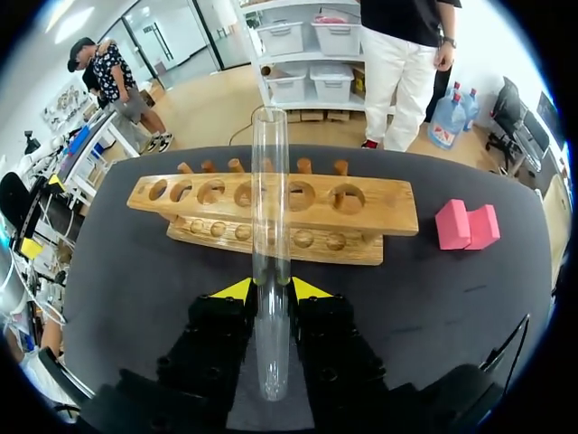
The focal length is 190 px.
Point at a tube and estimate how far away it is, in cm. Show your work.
Pixel: (269, 163)
Opposite edges: (253, 254), (289, 254)
Size in the image = 289 - 253 = 36 px
Real size ~ 1.9 cm
Depth = focal length * real size / size in the image = 190 * 1.9 / 36 = 10.0 cm
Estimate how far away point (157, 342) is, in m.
0.154
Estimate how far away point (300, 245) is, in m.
0.171
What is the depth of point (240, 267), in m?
0.186
